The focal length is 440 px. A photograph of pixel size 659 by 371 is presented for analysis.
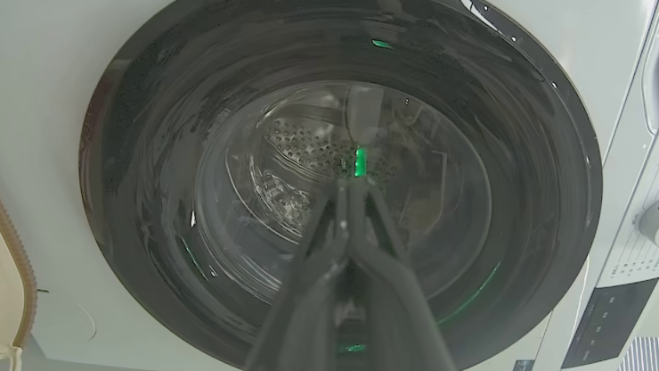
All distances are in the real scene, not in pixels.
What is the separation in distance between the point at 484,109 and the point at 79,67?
14.18 inches

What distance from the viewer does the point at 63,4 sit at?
14.51 inches

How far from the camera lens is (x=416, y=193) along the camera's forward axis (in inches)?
19.03

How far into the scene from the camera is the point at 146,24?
1.124 feet

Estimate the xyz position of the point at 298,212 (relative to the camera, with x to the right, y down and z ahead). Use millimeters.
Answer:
(-37, 32, 532)

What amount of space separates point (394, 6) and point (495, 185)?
0.200m

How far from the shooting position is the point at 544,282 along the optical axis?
1.445ft

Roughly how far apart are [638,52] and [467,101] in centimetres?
14.5

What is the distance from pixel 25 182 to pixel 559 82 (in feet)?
1.767

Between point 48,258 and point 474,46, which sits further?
point 48,258

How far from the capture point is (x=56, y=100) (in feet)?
1.384

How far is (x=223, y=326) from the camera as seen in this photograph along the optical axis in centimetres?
53.2

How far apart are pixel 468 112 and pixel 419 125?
62mm

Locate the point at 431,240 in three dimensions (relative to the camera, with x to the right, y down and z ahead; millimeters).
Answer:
(117, 62, 501)

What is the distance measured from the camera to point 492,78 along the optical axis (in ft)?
1.113

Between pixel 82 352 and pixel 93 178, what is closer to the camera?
pixel 93 178

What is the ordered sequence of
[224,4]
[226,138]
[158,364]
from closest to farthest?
[224,4] < [226,138] < [158,364]

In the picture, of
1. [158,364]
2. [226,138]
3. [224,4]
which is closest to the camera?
[224,4]

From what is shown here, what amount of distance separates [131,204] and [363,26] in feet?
0.941

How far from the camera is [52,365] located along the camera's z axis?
73.6 cm

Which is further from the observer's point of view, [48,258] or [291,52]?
[48,258]

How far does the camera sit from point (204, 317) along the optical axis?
20.69 inches

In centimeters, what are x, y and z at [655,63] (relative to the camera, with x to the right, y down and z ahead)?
(27.4, -10.2, 34.1)
